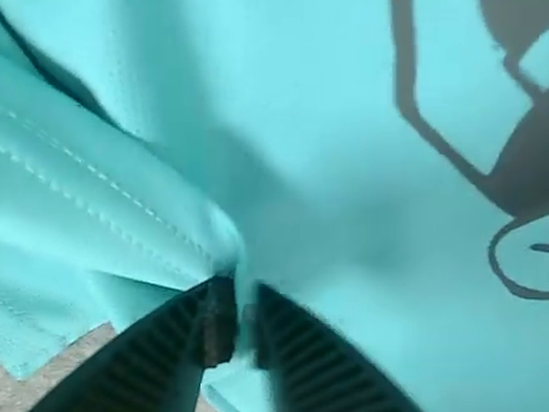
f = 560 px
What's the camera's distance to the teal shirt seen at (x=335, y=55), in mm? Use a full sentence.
The z-distance from the camera to the teal shirt seen at (x=335, y=55) is 112 mm.
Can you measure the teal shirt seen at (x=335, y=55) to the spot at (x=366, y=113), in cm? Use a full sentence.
Measured in 3D, the distance from the teal shirt seen at (x=335, y=55) to the spot at (x=366, y=113) is 1.4 cm.
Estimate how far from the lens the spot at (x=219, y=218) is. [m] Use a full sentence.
Relative to the camera, the spot at (x=219, y=218) sits at a depth of 0.133 m.
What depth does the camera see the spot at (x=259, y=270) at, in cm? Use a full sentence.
In this image, the depth of the spot at (x=259, y=270) is roughly 14.2 cm.
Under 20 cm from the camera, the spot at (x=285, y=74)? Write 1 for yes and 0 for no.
1
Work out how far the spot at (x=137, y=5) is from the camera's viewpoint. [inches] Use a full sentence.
The camera is separated from the spot at (x=137, y=5) by 4.3 in.
